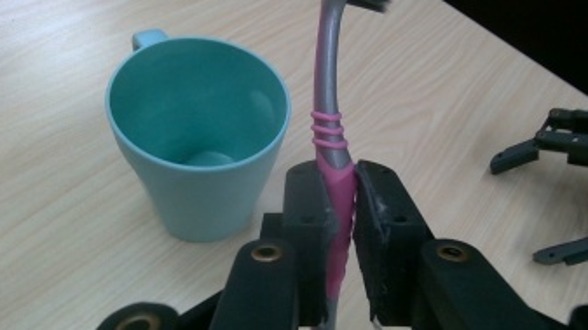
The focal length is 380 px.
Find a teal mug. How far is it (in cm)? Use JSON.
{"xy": [198, 131], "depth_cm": 26.0}
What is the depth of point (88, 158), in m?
0.26
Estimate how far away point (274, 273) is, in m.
0.07
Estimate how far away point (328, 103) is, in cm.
9.9
